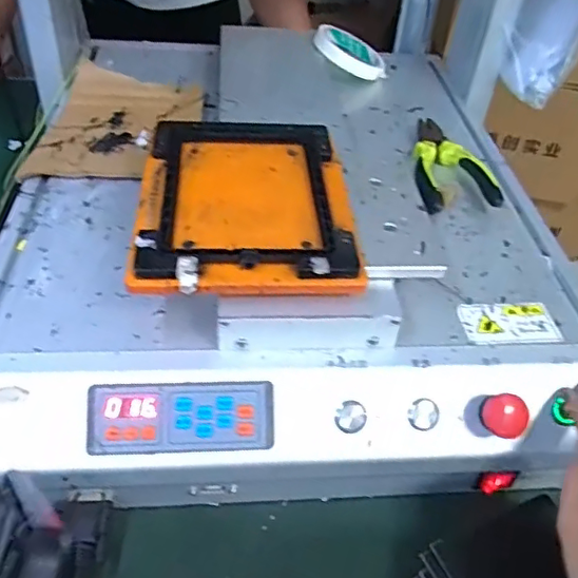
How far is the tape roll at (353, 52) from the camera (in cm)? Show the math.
Opposite edges: (315, 32), (386, 75)
Real size across the view ≈ 10.2 cm
Size in pixels = √((386 - 315)² + (75 - 32)²) = 83 px
Focal length ≈ 600 px
Distance from the camera = focal length × real size / size in pixels = 600 × 10.2 / 83 = 73.7 cm
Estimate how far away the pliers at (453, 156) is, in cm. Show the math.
Opposite edges: (431, 119), (432, 215)
Real size across the view ≈ 9.3 cm
Size in pixels = √((432 - 431)² + (215 - 119)²) = 96 px
Distance from the camera = focal length × real size / size in pixels = 600 × 9.3 / 96 = 58.1 cm
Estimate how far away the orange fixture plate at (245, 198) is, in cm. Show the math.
Opposite edges: (124, 277), (367, 277)
Real size across the view ≈ 18.1 cm
Size in pixels = 367 - 124 = 243 px
Distance from the camera = focal length × real size / size in pixels = 600 × 18.1 / 243 = 44.7 cm
